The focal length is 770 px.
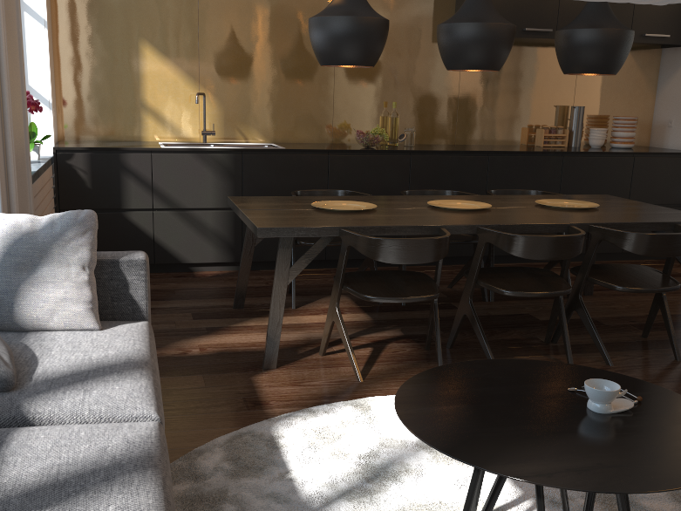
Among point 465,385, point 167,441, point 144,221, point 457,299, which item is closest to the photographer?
point 465,385

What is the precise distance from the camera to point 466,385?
2.20 metres

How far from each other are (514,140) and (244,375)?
406cm

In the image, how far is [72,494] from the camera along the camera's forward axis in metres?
1.58

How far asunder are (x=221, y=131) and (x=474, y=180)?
6.56 feet

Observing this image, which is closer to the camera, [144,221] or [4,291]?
[4,291]

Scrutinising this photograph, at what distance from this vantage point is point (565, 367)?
239 centimetres

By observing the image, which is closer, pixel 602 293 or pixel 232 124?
pixel 602 293

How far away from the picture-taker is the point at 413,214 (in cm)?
401

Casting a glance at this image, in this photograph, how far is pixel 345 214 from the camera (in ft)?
13.0

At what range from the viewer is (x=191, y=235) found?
548 centimetres

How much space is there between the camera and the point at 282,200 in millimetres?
4425

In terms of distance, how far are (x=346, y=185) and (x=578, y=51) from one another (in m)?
2.00

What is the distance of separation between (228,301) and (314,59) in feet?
7.65

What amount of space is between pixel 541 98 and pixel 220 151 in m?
2.94

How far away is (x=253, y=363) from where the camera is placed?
12.1ft

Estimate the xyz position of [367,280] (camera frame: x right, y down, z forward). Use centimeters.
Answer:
(13, 12, 374)

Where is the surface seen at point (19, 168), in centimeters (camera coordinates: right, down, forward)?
(-154, -42, 366)

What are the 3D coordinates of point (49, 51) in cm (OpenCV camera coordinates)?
(-197, -137, 521)

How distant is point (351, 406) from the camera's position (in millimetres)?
3188

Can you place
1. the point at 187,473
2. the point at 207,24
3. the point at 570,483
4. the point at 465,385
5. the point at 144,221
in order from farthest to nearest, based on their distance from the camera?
the point at 207,24 > the point at 144,221 > the point at 187,473 > the point at 465,385 > the point at 570,483

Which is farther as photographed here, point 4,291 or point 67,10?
point 67,10

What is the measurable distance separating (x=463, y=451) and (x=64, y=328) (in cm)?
155
